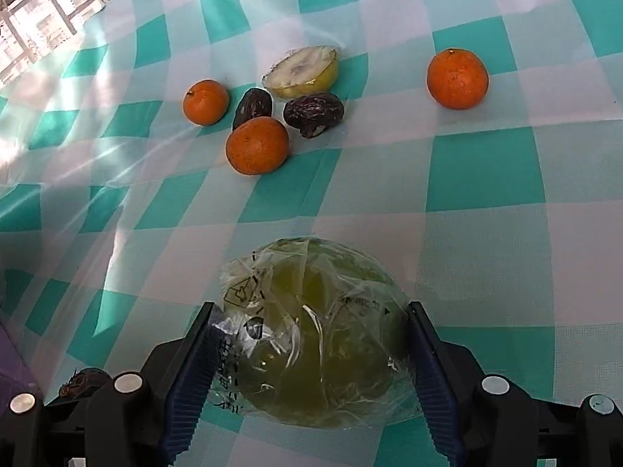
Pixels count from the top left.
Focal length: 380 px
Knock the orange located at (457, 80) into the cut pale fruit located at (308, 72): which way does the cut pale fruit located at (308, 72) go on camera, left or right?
left
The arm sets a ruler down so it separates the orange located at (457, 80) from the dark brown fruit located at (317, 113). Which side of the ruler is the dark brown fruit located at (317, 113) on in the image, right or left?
left
